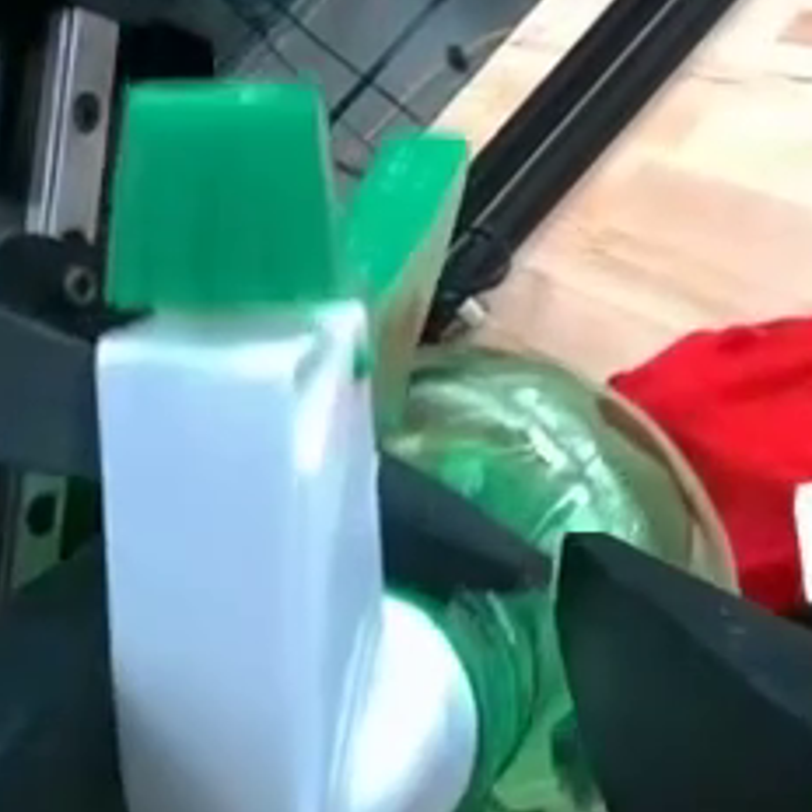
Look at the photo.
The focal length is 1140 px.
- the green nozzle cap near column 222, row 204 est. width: 0.014 meters
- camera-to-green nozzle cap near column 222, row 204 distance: 0.072 meters
